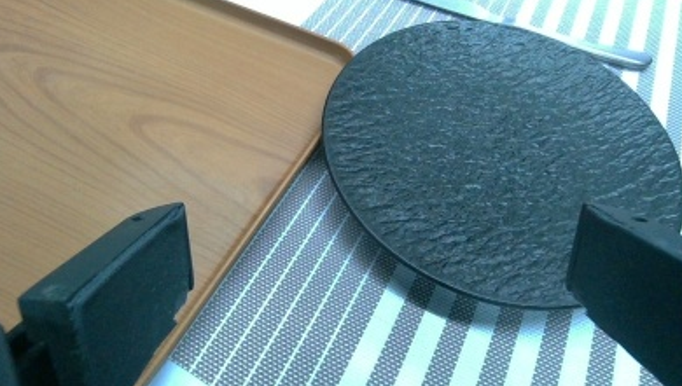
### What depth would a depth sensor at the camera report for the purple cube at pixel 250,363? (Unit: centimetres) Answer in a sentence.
There isn't a purple cube in this view.

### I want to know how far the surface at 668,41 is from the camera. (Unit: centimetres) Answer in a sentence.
The surface at 668,41 has a depth from the camera of 30.9 cm.

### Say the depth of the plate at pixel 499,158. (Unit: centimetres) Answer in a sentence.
The camera sees the plate at pixel 499,158 at a depth of 23.2 cm.

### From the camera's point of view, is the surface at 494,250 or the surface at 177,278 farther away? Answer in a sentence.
As for the surface at 177,278 and the surface at 494,250, the farther away is the surface at 494,250.

